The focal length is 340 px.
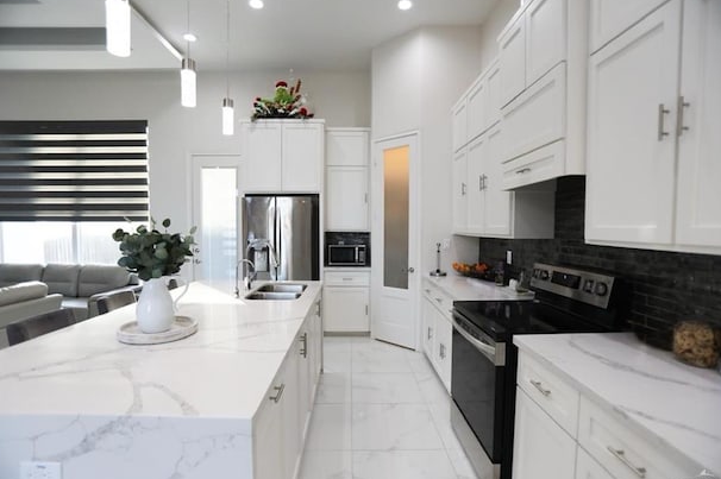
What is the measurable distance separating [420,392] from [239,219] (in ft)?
10.7

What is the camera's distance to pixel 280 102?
431cm

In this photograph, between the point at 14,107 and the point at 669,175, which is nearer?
the point at 669,175

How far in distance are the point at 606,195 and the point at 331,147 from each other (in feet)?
11.5

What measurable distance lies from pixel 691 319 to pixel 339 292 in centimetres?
338

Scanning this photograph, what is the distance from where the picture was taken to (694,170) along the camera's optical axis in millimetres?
1050

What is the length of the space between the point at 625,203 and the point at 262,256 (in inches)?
142

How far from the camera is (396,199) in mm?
3964

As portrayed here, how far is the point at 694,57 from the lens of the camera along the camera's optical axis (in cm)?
105

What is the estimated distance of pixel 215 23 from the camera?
374 cm

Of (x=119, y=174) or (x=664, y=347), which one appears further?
(x=119, y=174)

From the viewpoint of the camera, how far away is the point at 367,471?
1.93 metres

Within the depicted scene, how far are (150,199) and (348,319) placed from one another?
3.36 m

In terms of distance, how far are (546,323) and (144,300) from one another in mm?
1905

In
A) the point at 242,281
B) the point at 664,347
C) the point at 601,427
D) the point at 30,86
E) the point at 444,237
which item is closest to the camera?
the point at 601,427

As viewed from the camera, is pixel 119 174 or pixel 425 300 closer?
pixel 425 300

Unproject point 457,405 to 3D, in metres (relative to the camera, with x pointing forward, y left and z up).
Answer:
(2.19, -0.63, -1.08)

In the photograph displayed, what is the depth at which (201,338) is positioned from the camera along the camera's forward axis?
4.93ft

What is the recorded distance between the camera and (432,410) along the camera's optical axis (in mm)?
2573

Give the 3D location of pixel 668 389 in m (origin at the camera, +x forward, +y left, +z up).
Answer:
(1.03, -0.94, -0.46)

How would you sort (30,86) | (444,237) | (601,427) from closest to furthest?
(601,427) → (444,237) → (30,86)

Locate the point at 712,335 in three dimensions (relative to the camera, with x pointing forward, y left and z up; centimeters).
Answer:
(117, -121, -33)

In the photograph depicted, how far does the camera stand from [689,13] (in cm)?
107
